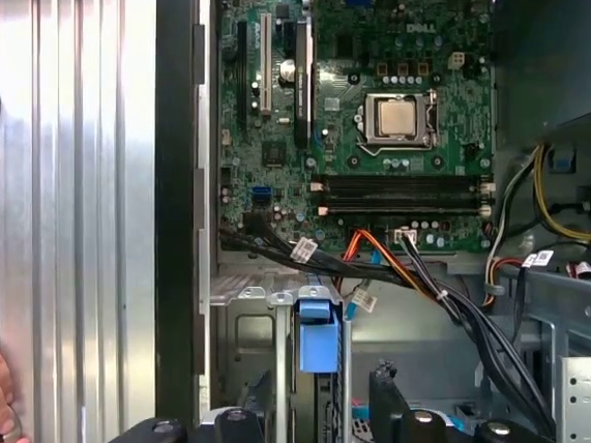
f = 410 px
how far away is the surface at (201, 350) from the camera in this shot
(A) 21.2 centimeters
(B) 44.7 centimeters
(A) 21.2 centimeters
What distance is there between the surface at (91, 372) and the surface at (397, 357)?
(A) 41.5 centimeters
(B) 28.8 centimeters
(B) 28.8 centimeters
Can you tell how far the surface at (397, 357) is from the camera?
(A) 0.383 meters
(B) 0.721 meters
(A) 0.383 meters
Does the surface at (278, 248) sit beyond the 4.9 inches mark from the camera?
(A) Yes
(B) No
(A) Yes
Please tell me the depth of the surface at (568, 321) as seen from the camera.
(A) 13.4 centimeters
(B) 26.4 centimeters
(B) 26.4 centimeters
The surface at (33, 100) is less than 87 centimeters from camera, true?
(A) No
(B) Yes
(B) Yes
